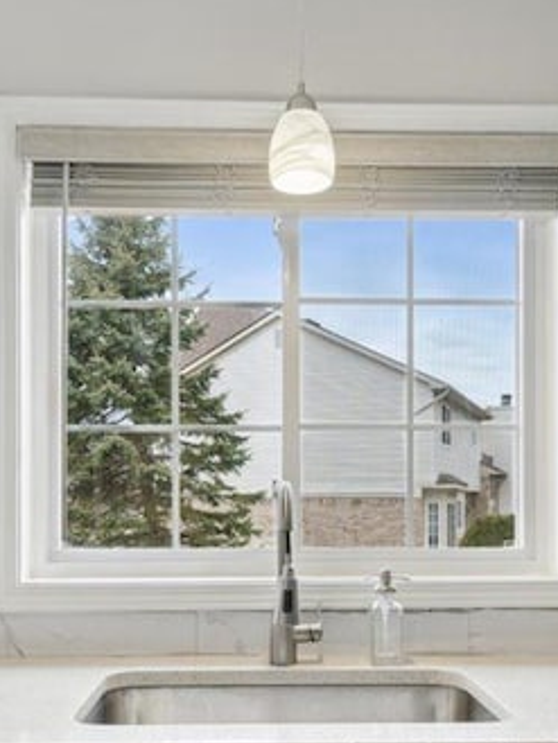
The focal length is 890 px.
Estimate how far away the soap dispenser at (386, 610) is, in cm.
186.3
